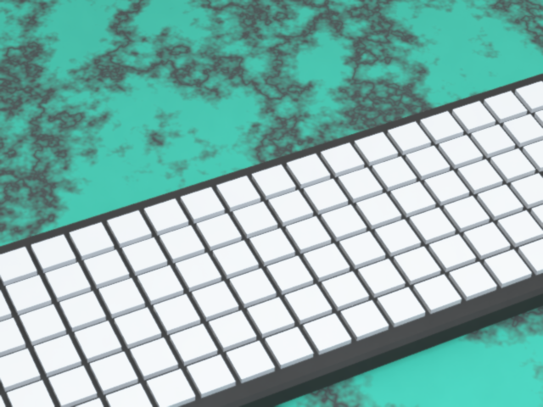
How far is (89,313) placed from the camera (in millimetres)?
696

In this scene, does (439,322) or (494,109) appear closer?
(439,322)

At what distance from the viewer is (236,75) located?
0.833m

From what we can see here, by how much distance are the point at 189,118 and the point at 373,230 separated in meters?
0.128

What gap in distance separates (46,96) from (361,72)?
17.0 cm

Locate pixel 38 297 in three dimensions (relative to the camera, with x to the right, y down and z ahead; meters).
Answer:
(-0.106, 0.043, 0.702)

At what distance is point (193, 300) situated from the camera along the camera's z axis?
27.83 inches

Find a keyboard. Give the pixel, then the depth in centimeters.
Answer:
(286, 267), 71.8 centimeters

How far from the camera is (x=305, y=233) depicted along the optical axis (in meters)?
0.733

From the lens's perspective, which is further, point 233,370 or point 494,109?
point 494,109

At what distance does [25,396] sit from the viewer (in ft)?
2.178

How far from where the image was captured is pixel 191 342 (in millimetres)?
686

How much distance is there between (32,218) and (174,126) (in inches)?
3.70

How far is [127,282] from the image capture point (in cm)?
70.9

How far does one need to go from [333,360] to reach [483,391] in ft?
0.228

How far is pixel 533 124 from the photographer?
2.590ft

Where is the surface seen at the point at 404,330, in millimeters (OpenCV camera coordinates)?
(60, 57, 699)

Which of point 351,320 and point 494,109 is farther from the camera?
point 494,109
